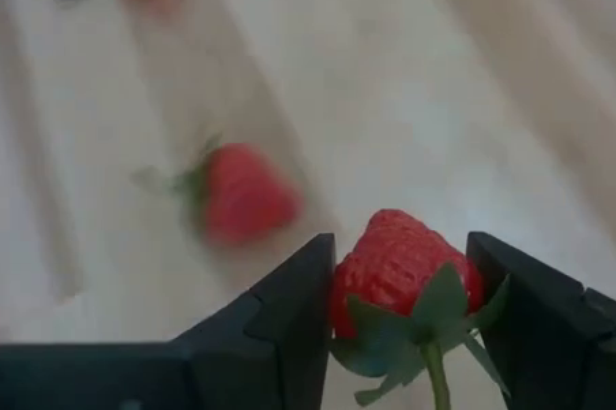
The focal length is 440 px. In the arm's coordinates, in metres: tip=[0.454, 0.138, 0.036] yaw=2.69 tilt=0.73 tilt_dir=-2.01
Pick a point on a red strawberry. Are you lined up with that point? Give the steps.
Red strawberry: at (391, 270)
Where the gripper would land, going straight down: (403, 248)
Error right in the picture ≈ -0.004 m
Error up in the picture ≈ -0.008 m
Picture right, in the arm's axes = (cos(yaw), sin(yaw)) = (cos(2.69), sin(2.69)) = (-0.900, 0.436)
Picture up, in the arm's axes = (-sin(yaw), cos(yaw)) = (-0.436, -0.900)
Move = error right × picture right + error up × picture up = -0.004 × (-0.900, 0.436) + (-0.008) × (-0.436, -0.900) = (0.007, 0.005) m
Target = tip + move = (0.454, 0.138) + (0.007, 0.005) = (0.461, 0.143) m
Length of the move = √(0.007² + 0.005²) = 0.009 m
Lined up (within 0.02 m)? 0.009 < 0.02, so yes
